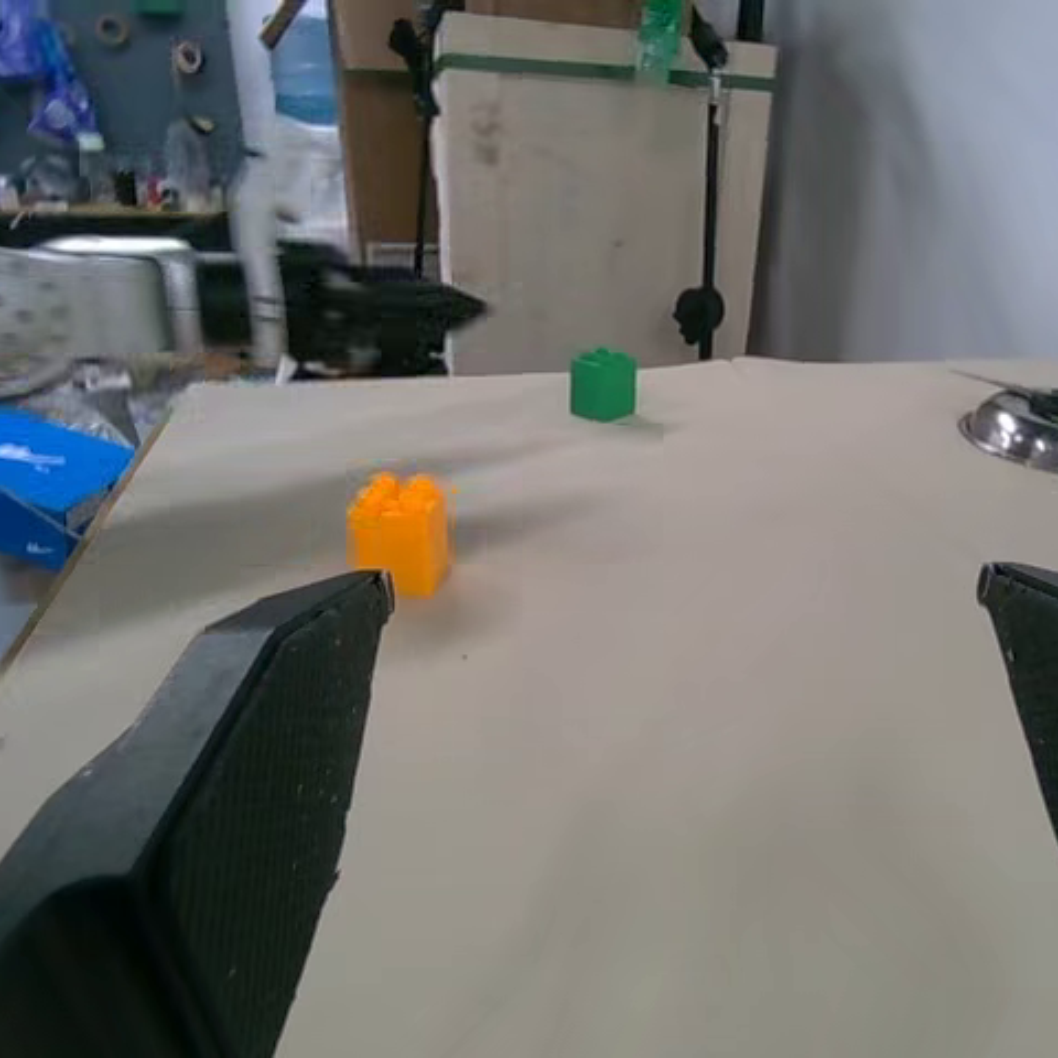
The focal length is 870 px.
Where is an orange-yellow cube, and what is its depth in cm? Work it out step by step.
Location: (402, 523)
Opposite edges: (349, 535), (450, 535)
Size in the image = 450 - 349 = 101 px
Real size ~ 4.1 cm
Distance = focal length * real size / size in the image = 870 * 4.1 / 101 = 35.3 cm
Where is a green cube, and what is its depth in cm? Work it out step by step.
Location: (602, 375)
Opposite edges: (605, 349), (605, 422)
Size in the image = 422 - 349 = 73 px
Real size ~ 5.0 cm
Distance = focal length * real size / size in the image = 870 * 5.0 / 73 = 59.6 cm
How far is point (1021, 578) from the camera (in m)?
0.098
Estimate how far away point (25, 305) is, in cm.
35.7
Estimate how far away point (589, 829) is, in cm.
26.0
